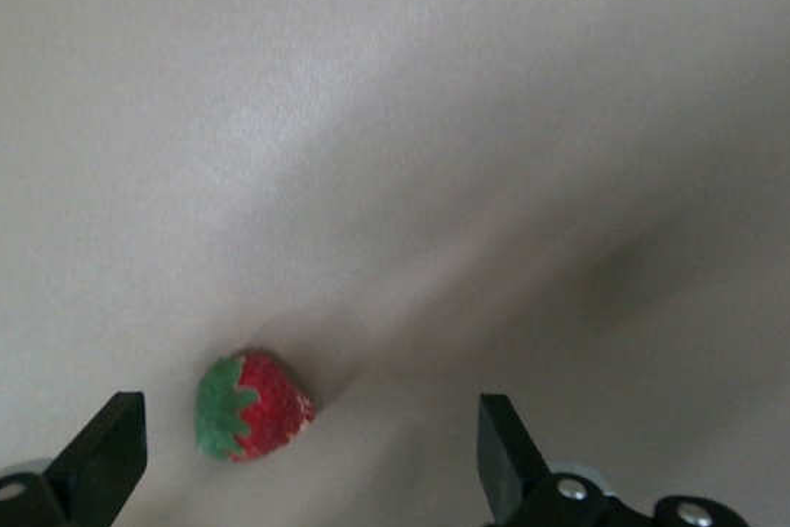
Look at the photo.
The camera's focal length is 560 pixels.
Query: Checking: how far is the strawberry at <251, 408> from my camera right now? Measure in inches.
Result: 6.7 inches
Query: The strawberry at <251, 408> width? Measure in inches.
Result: 1.4 inches
